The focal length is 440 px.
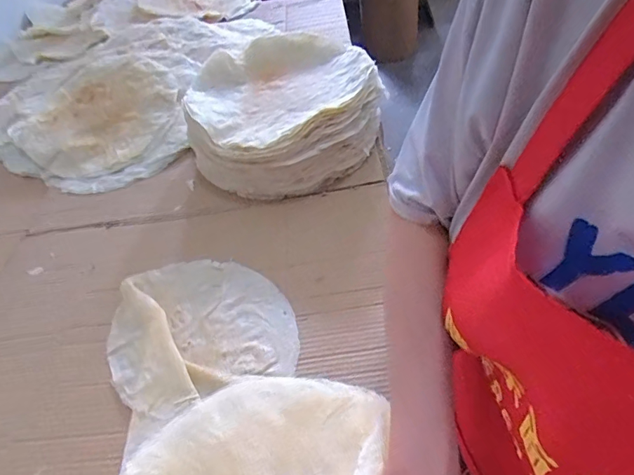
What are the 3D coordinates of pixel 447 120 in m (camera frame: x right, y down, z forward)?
(0.086, -0.077, 0.288)

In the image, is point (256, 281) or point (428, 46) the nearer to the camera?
point (256, 281)

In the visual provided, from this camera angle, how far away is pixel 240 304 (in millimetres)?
647

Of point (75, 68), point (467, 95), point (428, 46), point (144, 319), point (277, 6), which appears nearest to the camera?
point (467, 95)

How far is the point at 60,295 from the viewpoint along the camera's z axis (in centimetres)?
68.0

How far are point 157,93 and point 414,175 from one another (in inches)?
31.11

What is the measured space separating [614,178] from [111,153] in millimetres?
923

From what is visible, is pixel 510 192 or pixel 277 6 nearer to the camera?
pixel 510 192

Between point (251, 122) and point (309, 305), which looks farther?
point (251, 122)

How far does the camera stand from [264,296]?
2.135 feet

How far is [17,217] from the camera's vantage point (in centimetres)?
80.5

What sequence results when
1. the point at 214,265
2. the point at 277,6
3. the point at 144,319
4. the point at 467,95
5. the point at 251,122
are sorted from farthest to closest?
the point at 277,6 → the point at 251,122 → the point at 214,265 → the point at 144,319 → the point at 467,95

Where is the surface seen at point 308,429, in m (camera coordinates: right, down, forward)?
(-0.010, 0.212, 0.483)

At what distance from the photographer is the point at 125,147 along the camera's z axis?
2.999 ft

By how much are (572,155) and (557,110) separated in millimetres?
29

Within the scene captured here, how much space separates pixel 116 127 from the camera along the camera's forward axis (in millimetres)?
939

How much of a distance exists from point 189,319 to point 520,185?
52.1cm

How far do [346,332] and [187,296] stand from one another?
25.7 cm

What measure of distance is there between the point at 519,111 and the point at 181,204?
703 millimetres

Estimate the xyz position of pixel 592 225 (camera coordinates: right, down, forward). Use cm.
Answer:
(13.4, -0.6, 21.2)

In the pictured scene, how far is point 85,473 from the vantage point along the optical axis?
494 millimetres

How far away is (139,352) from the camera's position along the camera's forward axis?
0.595 m

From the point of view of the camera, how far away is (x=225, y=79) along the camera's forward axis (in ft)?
2.763
